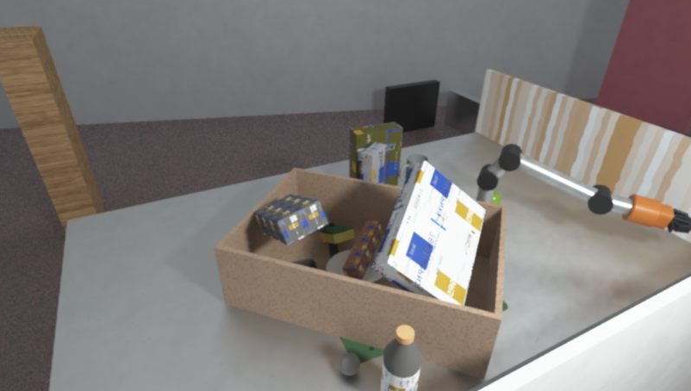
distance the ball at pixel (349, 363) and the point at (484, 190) approximately 0.66 m
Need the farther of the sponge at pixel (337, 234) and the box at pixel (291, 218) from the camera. the sponge
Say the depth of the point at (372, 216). approximately 1.21 m
